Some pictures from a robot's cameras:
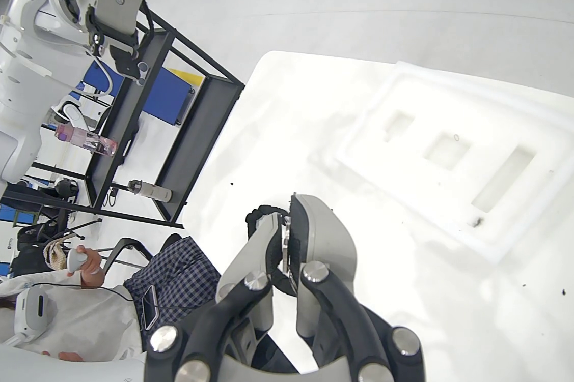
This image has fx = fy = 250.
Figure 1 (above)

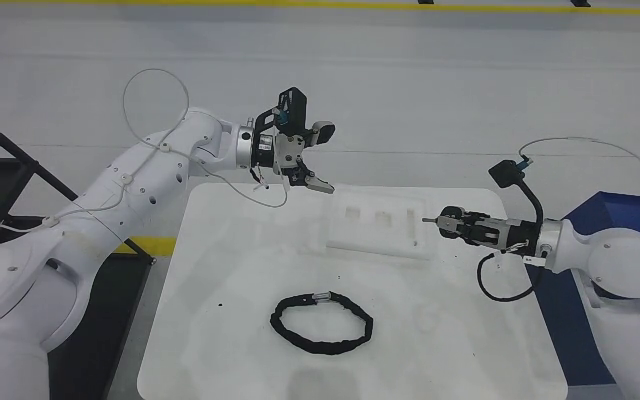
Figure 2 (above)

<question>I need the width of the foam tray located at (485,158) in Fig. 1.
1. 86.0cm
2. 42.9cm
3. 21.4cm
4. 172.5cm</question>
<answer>3</answer>
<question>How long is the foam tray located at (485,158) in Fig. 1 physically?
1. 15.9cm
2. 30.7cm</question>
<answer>2</answer>
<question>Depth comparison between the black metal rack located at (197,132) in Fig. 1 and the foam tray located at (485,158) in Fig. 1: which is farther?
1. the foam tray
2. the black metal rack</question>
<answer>2</answer>
